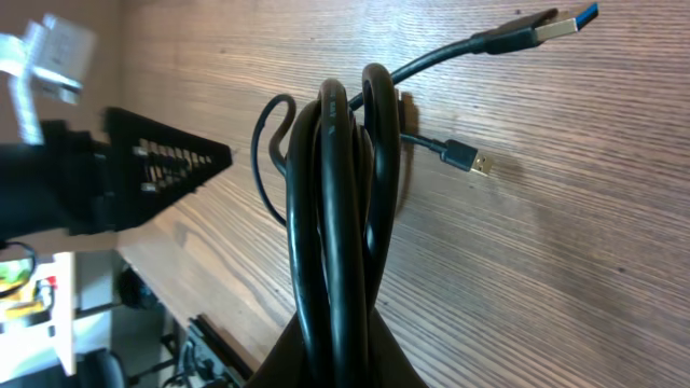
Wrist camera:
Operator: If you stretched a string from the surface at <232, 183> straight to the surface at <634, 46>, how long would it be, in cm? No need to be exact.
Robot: 41 centimeters
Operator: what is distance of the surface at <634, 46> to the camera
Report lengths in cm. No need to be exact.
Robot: 18 centimeters
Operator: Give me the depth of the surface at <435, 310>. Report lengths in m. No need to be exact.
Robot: 0.27 meters
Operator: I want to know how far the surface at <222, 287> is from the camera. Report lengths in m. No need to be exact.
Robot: 0.49 meters
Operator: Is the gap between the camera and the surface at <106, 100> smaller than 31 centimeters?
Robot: no
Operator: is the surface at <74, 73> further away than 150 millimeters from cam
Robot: yes
